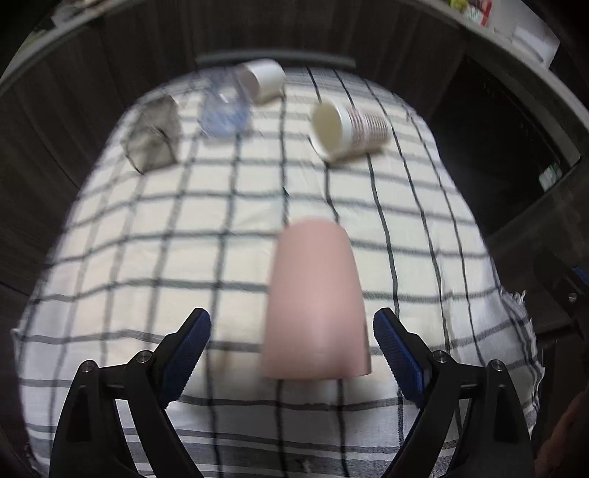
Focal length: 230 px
Query: ok so point <344, 102> and point <383, 390>, which one is further away from the camera in this shot
Result: Point <344, 102>
Query: What's the as-the-crow-flies distance from point <210, 387> to point <383, 390>?
Result: 153 mm
Query: Point <263, 191> and point <210, 387>: which is further from the camera?
Result: Point <263, 191>
Query: Depth reading at point <237, 328>?
Result: 178 mm
Query: Which is nearer to us in this shot, point <239, 250> or point <281, 131>?
Result: Point <239, 250>
Query: Estimate the real-world distance between point <344, 102> and point <281, 131>.
Result: 157 mm
